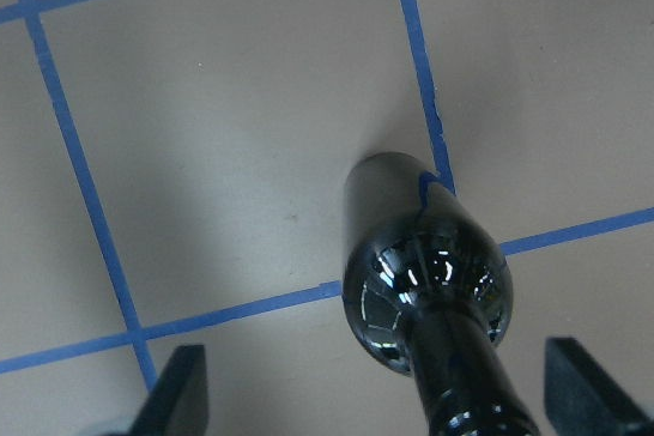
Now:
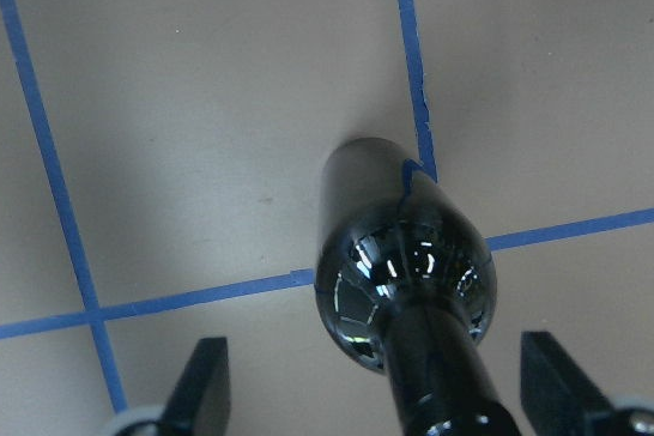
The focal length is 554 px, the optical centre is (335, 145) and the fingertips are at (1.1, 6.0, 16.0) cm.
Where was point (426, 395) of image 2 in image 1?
[447, 390]
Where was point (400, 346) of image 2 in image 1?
[423, 349]
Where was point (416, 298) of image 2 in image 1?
[436, 304]
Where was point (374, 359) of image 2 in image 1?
[401, 363]
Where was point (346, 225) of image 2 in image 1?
[368, 238]
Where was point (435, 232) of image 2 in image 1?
[451, 242]
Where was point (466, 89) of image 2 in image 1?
[476, 100]
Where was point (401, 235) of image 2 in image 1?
[420, 246]
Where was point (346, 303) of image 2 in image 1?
[372, 312]
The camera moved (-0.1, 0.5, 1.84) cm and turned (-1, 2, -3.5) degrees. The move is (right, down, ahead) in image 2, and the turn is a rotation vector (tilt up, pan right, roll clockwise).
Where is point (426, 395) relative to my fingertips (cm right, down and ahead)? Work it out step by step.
Match in image 1: (447, 390)
Lens distortion: small, but the shift is too small to rely on once the turn is undone
Depth by eye ~ 14.0 cm
Right of the camera = (x - centre x) * depth / focal length = (426 - 335) * 14.0 / 554 = 2.3 cm
Down from the camera = (y - centre y) * depth / focal length = (395 - 145) * 14.0 / 554 = 6.3 cm
From the fingertips = (right, down, depth) - fingertips = (2.3, 6.3, 14.0) - (1.1, 6.0, 16.0) = (1.2, 0.3, -2.0) cm
Is that point where the fingertips would close? yes
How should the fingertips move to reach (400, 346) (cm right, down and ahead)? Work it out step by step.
Match in image 1: (423, 349)
Lens distortion: small
With the camera's turn undone = (423, 349) rotated by (1, -2, 3.5) degrees = (391, 342)
Shift in x = 391 - 400 = -9 px, too small to triangulate
Depth by eye ~ 16.6 cm
Right of the camera = (x - centre x) * depth / focal length = (400 - 335) * 16.6 / 554 = 1.9 cm
Down from the camera = (y - centre y) * depth / focal length = (346 - 145) * 16.6 / 554 = 6.0 cm
From the fingertips = (right, down, depth) - fingertips = (1.9, 6.0, 16.6) - (1.1, 6.0, 16.0) = (0.8, 0.0, 0.6) cm
Is that point where the fingertips would close? maybe
